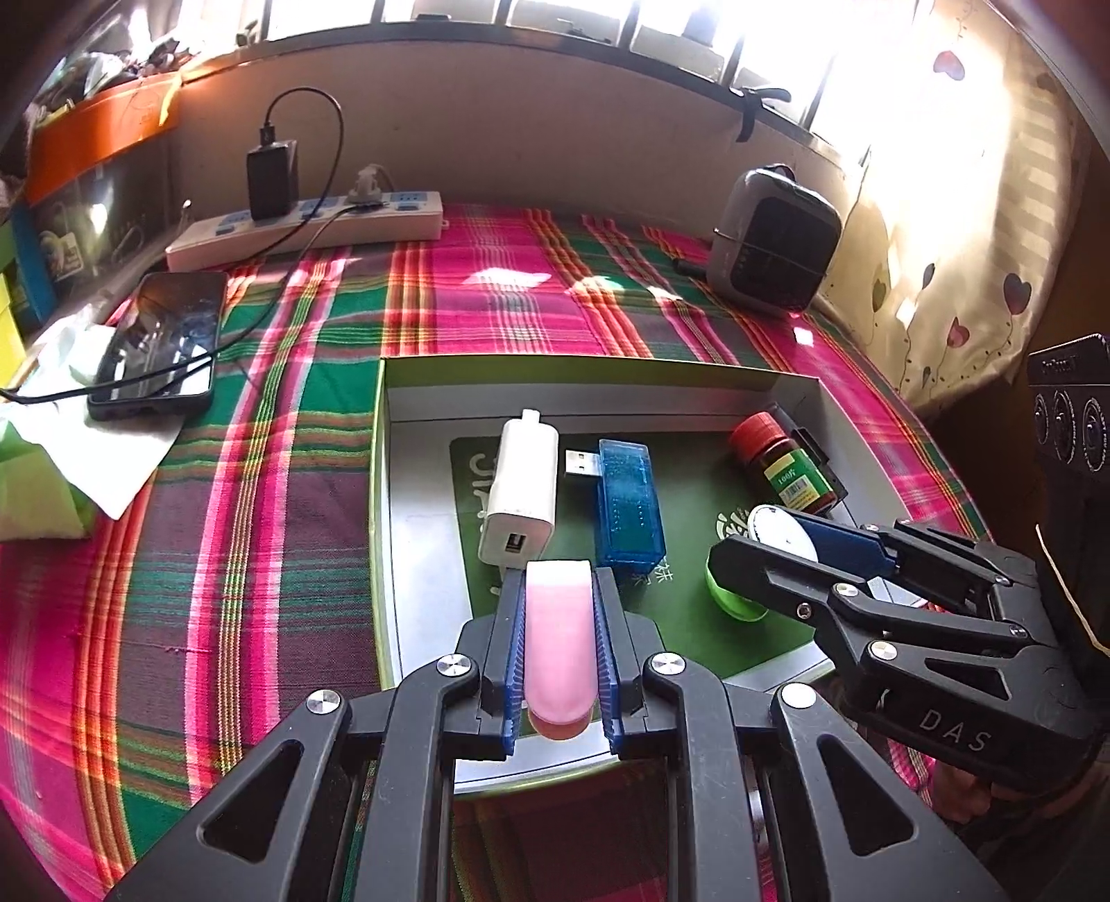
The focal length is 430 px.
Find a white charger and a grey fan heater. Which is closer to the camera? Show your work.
White charger: at (524, 492), depth: about 12.7 cm
Grey fan heater: at (773, 239), depth: about 29.7 cm
Depths: 12.7 < 29.7
Answer: white charger
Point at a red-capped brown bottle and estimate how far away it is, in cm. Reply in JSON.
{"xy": [784, 457], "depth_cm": 17.4}
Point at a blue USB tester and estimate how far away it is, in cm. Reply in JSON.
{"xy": [628, 507], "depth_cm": 15.5}
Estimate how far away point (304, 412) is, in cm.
16.9
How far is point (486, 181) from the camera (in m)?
0.404
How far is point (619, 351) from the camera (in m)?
0.252
